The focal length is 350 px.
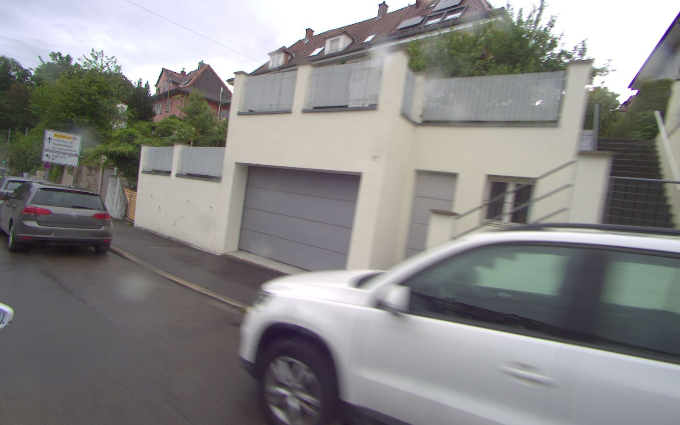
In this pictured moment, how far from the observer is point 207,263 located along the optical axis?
8.14 m

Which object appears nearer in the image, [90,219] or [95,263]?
[95,263]

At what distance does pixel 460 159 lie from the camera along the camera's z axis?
6986 mm

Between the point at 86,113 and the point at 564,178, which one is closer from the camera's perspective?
the point at 564,178

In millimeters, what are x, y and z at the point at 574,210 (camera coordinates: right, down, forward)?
(3280, -156, 4912)

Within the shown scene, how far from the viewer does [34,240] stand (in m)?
7.02

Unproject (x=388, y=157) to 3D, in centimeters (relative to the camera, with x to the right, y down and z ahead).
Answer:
(88, -117, 661)

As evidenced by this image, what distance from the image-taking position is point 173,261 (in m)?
7.84

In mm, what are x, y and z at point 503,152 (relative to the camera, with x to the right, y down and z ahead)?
(3055, -1251, 6575)

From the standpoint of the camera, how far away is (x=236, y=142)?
921 centimetres

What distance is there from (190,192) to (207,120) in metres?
6.93

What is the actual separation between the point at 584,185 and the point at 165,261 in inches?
314

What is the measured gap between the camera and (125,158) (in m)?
17.4

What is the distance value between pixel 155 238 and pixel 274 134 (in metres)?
5.31

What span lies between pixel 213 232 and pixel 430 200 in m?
5.89

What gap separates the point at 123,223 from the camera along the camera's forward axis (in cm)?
1386

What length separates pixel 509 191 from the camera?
21.9ft

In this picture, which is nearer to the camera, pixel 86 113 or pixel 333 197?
pixel 333 197

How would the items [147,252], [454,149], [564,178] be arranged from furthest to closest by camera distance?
[147,252] > [454,149] > [564,178]

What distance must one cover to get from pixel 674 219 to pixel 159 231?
43.9ft

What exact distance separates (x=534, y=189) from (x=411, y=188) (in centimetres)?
235

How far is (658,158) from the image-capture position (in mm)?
8239

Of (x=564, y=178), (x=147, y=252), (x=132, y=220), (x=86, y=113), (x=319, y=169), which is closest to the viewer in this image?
(x=564, y=178)
